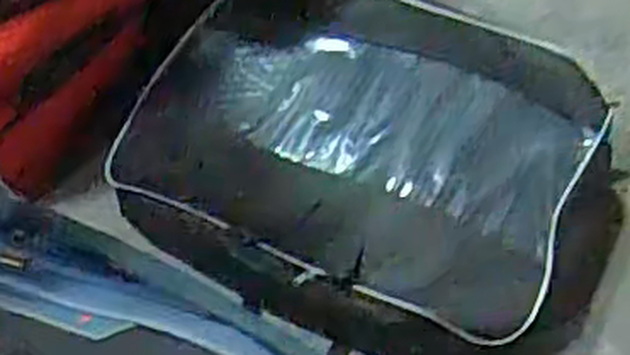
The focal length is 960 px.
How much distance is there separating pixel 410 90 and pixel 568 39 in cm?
50.1

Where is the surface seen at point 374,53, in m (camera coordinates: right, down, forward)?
(0.092, -0.192, 1.486)

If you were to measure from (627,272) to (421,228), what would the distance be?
15.28 inches

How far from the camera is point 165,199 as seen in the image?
4.546ft

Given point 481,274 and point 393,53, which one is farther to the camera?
point 393,53

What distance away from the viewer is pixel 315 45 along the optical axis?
1.521m

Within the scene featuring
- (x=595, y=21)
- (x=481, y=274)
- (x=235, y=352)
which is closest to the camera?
(x=235, y=352)

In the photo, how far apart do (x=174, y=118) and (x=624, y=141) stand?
77.6 cm

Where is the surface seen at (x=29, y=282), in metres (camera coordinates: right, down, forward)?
(-0.287, 0.106, 0.953)

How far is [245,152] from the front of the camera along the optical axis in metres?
1.436

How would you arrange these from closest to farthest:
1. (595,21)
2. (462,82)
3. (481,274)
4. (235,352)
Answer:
(235,352)
(481,274)
(462,82)
(595,21)

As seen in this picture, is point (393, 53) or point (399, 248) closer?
point (399, 248)

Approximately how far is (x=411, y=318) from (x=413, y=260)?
82 millimetres

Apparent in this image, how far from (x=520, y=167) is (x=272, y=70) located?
411mm

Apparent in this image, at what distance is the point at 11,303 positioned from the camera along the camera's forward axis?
3.051 ft

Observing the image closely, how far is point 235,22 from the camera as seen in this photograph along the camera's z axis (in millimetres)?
1520

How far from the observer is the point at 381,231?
133.7 cm

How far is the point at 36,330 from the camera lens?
90.6cm

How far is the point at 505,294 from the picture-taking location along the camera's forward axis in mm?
1309

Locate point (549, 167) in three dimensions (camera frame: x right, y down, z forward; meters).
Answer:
(0.344, -0.015, 1.430)

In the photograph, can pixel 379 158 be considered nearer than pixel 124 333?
No

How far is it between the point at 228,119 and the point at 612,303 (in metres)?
0.648

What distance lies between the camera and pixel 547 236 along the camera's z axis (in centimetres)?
136.8
